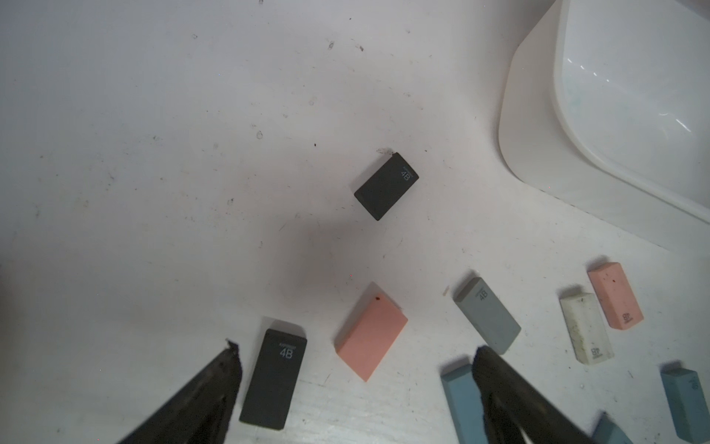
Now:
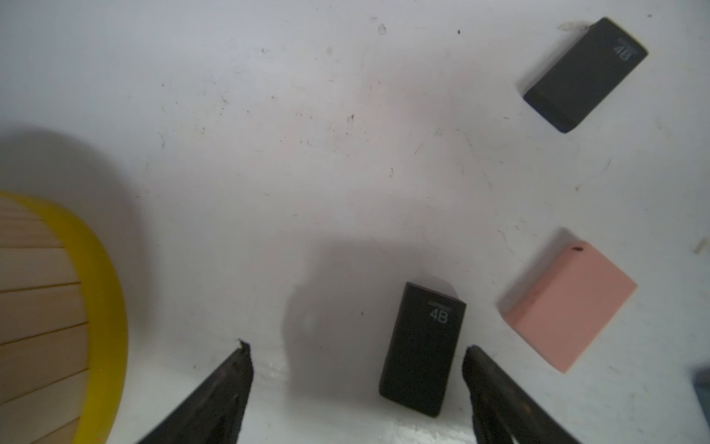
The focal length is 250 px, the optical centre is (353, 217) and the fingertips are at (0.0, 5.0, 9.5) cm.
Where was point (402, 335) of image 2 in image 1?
[258, 372]
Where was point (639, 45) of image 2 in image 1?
[414, 172]
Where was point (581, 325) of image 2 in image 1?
[376, 348]
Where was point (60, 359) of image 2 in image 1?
out of view
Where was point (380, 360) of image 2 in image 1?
[244, 393]
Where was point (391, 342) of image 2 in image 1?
[251, 378]
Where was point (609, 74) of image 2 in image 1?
[399, 186]
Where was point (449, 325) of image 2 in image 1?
[293, 359]
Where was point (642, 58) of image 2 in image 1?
[415, 179]
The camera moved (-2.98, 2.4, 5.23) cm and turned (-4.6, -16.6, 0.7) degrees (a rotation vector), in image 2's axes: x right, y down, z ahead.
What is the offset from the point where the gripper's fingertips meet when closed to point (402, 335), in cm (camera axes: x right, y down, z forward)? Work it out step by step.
In image 1: (258, 372)
Lens distortion: small
With the camera's turn undone = (258, 372) rotated by (4.6, 16.6, -0.7) degrees = (338, 338)
Shift in x = 338 − 402 = -64 px
Pixels from centre = 338 − 353 = -15 px
Depth = (focal length × move right − pixels from centre × move ahead) / shift = (250 × (-2.98) − (-15) × 5.23) / (-64) = (-745 − (-78.45)) / (-64) = -666.55 / (-64) = 10.4 cm
Right of the camera ≈ 2.0 cm
Down from the camera ≈ 4.6 cm
From the fingertips = (right, down, depth) − fingertips = (2.0, 4.6, 10.4) − (0.0, 5.0, 9.5) = (2.0, -0.4, 0.9) cm
If I closed now, would that point be between the fingertips? maybe
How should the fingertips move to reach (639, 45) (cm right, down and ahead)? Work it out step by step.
In image 1: (414, 172)
Lens distortion: small
With the camera's turn undone = (414, 172) rotated by (4.6, 16.6, -0.7) degrees = (501, 142)
Shift in x = 501 − 639 = -138 px
Pixels from centre = 501 − 353 = 148 px
Depth = (focal length × move right − pixels from centre × move ahead) / shift = (250 × (-2.98) − 148 × 5.23) / (-138) = (-745 − 774.04) / (-138) = -1519.04 / (-138) = 11.0 cm
Right of the camera ≈ 12.7 cm
Down from the camera ≈ -7.1 cm
From the fingertips = (right, down, depth) − fingertips = (12.7, -7.1, 11.0) − (0.0, 5.0, 9.5) = (12.7, -12.1, 1.5) cm
If I closed now, would that point be between the fingertips? no
